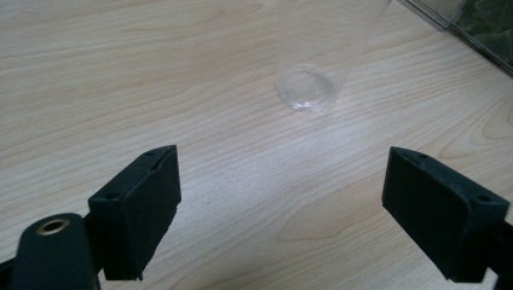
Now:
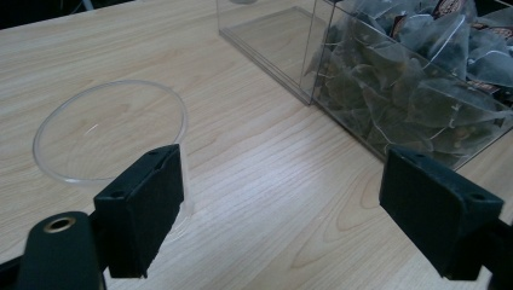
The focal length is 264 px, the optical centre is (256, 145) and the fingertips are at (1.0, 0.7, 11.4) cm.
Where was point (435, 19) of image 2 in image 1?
out of view
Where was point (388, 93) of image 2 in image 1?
out of view
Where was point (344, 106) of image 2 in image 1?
[495, 28]
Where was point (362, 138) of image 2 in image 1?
[508, 64]
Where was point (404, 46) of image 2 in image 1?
out of view
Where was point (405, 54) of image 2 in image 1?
out of view
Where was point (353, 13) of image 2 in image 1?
out of view
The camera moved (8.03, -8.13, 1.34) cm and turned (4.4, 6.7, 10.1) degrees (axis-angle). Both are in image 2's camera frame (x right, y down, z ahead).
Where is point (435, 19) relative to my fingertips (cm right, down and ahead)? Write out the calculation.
Match in image 1: out of view, so can't triangulate
Depth by eye ≈ 19.7 cm
Right of the camera ≈ 13.5 cm
Down from the camera ≈ -9.5 cm
From the fingertips = (right, down, depth) - fingertips = (13.5, -9.5, 19.7) - (1.0, 0.7, 11.4) = (12.5, -10.2, 8.3) cm
Between the fingers? no
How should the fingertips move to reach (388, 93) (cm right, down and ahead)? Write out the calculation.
Match in image 1: out of view, so can't triangulate
Depth by eye ≈ 20.5 cm
Right of the camera ≈ 10.4 cm
Down from the camera ≈ -4.1 cm
From the fingertips = (right, down, depth) - fingertips = (10.4, -4.1, 20.5) - (1.0, 0.7, 11.4) = (9.4, -4.8, 9.1) cm
Between the fingers? no
